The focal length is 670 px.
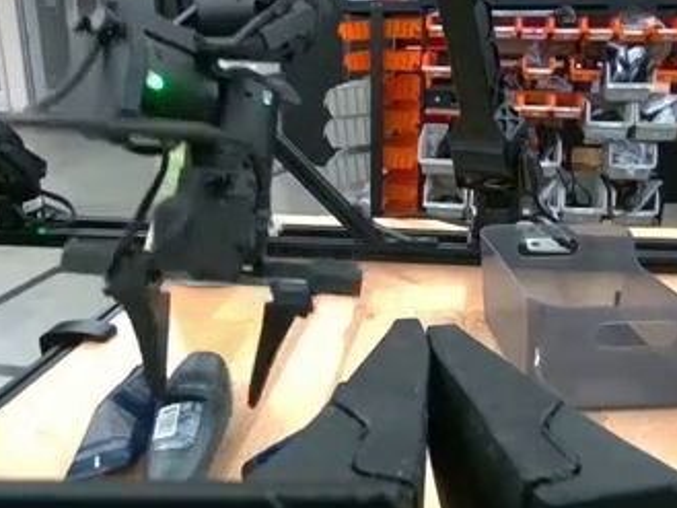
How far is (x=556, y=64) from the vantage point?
224.3 centimetres

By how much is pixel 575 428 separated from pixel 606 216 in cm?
232.4

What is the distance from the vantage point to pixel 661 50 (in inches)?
82.05

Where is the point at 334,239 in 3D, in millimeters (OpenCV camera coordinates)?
(-4, -17, 786)

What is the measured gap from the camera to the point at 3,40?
4.662m

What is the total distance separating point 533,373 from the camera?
0.463m

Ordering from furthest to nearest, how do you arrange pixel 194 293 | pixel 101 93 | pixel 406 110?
pixel 406 110 → pixel 194 293 → pixel 101 93

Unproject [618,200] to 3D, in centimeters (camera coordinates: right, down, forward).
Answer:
(97.2, -18.6, 229.2)

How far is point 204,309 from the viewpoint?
0.641 metres

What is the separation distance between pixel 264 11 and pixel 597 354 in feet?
1.009

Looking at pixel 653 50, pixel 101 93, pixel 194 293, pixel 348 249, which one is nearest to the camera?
pixel 101 93

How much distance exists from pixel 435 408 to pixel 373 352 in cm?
1.1

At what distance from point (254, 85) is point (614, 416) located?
324 millimetres

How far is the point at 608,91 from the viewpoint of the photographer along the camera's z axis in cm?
213.7

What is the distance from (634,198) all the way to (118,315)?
204.4 cm

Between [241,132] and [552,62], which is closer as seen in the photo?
[241,132]

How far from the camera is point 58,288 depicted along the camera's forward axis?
113.36 inches

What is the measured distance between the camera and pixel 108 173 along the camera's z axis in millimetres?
3628

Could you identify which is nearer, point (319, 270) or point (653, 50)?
point (319, 270)

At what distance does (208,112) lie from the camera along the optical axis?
1.265 ft

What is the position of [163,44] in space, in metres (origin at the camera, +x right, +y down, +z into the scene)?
(-0.094, -0.114, 0.361)

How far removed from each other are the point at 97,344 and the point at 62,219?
1.118 ft

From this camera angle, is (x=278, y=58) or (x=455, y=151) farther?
(x=455, y=151)
